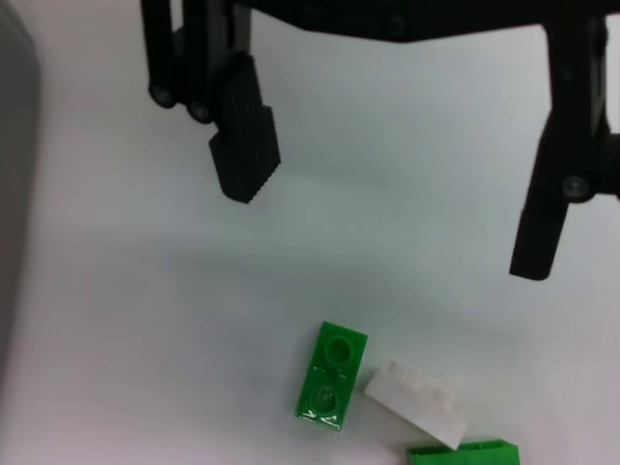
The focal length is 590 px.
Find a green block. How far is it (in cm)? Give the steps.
Position in the image: (339, 351)
Opposite edges: (317, 423), (345, 328)
Size in pixels = sqrt((345 - 317)**2 + (423 - 328)**2) = 99 px
Real size ~ 3.0 cm
Distance = focal length * real size / size in pixels = 590 * 3.0 / 99 = 17.9 cm
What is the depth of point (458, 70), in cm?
21.2
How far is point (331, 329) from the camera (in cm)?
19.0
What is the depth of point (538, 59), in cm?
21.2
